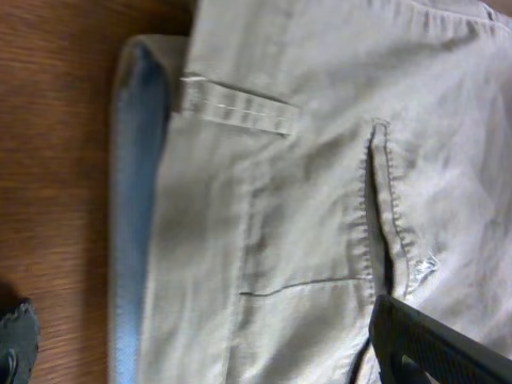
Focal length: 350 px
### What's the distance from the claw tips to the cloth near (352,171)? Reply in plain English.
I estimate 4.5 inches.

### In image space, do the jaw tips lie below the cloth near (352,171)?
Yes.

